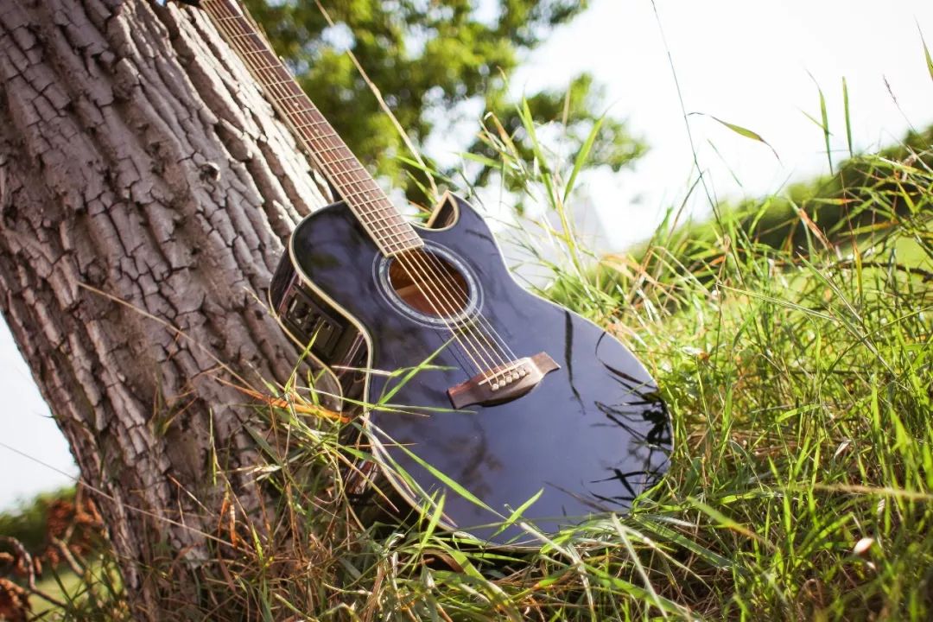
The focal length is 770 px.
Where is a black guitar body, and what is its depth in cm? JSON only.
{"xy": [485, 439], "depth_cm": 77.9}
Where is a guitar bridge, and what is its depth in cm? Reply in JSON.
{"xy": [503, 383], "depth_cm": 80.7}
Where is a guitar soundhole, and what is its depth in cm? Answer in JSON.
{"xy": [429, 283], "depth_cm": 93.5}
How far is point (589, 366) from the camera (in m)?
0.87
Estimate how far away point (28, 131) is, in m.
0.98
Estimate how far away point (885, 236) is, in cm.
92.5
